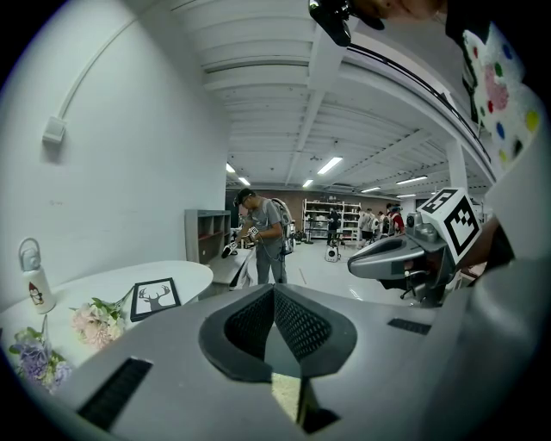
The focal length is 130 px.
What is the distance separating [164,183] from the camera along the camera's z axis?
737 millimetres

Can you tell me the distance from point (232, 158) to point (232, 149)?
57.2cm

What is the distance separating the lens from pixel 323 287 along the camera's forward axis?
2.18m

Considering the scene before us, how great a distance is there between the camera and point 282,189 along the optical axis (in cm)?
472.9

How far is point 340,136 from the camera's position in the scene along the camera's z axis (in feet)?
7.01

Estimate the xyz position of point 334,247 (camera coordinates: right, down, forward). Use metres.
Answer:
(1.710, 0.726, 3.386)

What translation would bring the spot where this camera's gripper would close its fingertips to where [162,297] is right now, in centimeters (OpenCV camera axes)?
(-35.7, 18.6, 18.7)

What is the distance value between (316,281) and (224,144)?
2938mm

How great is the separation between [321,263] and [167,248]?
10.990 ft

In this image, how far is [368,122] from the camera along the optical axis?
1.53 metres

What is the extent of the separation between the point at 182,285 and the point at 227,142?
6.964 feet

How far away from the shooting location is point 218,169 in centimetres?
162.7

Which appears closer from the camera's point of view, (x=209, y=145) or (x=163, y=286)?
(x=163, y=286)

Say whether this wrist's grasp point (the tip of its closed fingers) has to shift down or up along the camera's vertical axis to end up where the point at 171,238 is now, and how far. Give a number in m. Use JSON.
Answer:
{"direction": "down", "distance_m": 0.074}

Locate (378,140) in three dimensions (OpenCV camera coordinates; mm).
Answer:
(2141, -1653, 1952)

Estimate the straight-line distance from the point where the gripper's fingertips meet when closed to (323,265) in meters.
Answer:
3.46

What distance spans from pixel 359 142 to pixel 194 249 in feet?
11.12

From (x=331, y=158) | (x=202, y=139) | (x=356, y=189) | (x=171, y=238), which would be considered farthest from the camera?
(x=356, y=189)

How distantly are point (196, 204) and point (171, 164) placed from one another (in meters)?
0.48

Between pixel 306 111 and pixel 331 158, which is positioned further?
pixel 331 158

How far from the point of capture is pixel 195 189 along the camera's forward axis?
3.809ft

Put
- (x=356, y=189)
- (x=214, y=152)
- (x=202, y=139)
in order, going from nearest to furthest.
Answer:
(x=202, y=139) → (x=214, y=152) → (x=356, y=189)

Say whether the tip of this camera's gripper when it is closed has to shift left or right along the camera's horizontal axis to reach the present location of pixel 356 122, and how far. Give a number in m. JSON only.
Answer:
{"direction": "right", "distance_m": 1.379}

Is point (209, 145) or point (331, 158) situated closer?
point (209, 145)

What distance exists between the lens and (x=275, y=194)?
482.4 cm

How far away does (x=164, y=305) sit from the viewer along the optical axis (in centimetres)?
26.9

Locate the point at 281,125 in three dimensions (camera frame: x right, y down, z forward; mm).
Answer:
(141, -1737, 2013)
